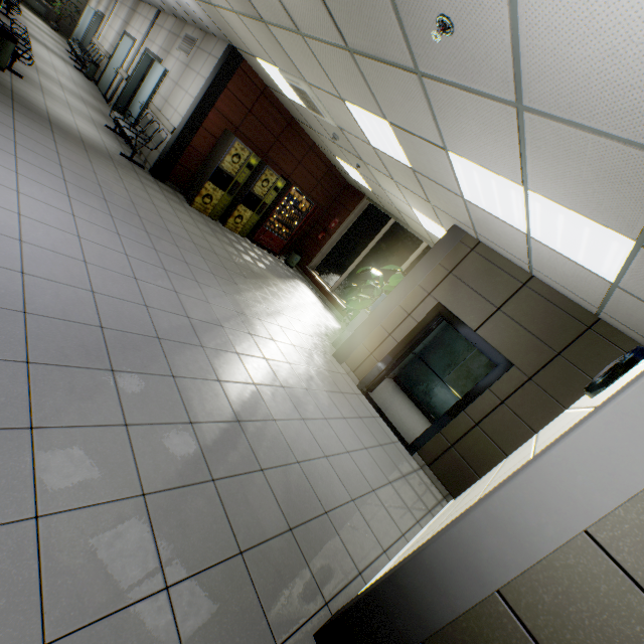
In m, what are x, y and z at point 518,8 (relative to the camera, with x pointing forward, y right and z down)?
(1.65, 1.01, -1.60)

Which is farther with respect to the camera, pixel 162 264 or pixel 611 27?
pixel 162 264

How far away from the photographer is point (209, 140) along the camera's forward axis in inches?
304

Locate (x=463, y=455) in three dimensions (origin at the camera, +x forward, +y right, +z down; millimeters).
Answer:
(4816, 2115, 1994)

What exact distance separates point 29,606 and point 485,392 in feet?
16.7

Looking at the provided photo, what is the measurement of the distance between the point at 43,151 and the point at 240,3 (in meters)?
3.45

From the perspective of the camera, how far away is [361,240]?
10.2 m

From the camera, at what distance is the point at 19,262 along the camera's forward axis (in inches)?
104

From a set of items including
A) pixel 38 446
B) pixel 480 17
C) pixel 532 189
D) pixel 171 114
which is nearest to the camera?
pixel 38 446

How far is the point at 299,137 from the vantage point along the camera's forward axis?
887 cm

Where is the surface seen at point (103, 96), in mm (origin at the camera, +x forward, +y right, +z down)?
(11359, -7721, -7969)

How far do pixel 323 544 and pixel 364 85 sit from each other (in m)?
4.65

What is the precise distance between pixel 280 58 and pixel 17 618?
21.9ft

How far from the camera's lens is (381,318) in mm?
6023

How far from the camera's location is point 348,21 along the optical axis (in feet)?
9.43

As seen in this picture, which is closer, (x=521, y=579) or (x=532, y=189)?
(x=521, y=579)

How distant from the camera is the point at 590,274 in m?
3.47

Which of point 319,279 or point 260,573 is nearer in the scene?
point 260,573

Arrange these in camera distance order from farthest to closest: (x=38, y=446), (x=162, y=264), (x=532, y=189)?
1. (x=162, y=264)
2. (x=532, y=189)
3. (x=38, y=446)

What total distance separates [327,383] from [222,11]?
6381 mm

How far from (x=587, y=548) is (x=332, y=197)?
427 inches

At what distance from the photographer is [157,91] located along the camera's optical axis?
8.65 m

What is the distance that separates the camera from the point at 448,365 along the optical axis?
7.64 meters
